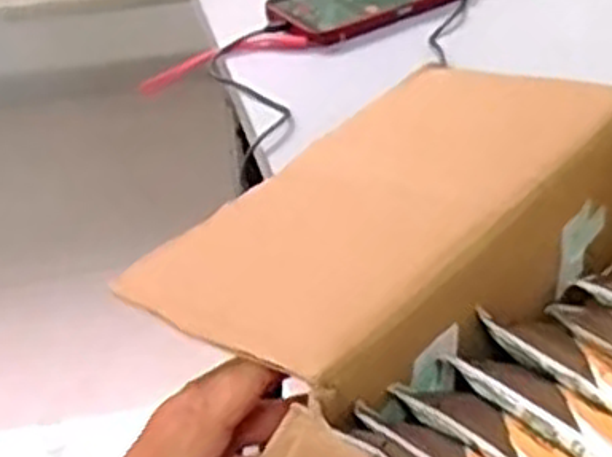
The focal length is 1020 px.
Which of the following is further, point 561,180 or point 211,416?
point 561,180

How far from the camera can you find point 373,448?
35.5cm

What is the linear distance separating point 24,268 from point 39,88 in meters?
0.42

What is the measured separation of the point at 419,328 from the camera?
1.336 feet

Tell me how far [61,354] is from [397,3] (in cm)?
143.4

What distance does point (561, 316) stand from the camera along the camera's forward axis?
45.1cm

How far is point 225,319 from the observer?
1.321 feet

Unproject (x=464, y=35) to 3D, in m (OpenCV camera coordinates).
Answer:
(0.126, -0.154, 0.804)

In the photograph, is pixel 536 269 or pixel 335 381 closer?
pixel 335 381

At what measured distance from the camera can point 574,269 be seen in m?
0.50

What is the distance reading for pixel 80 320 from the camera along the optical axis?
200.1cm

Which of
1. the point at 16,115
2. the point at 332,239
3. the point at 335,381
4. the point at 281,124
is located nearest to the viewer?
the point at 335,381

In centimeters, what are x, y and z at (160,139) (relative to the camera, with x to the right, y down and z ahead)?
(-25.7, -15.8, 179.1)

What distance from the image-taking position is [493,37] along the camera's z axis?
814mm

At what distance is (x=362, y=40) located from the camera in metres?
0.79

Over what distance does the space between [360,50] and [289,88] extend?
7.1 cm

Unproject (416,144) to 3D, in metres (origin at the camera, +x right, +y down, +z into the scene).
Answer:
(0.054, -0.041, 0.489)

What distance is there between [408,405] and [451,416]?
0.67 inches

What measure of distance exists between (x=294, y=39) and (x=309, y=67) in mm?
31

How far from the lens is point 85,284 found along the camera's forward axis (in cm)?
188.5

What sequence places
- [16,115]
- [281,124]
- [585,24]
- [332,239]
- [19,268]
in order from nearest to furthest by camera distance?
[332,239] < [281,124] < [585,24] < [19,268] < [16,115]

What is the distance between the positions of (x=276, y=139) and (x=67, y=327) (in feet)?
4.60

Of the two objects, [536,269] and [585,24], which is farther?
[585,24]
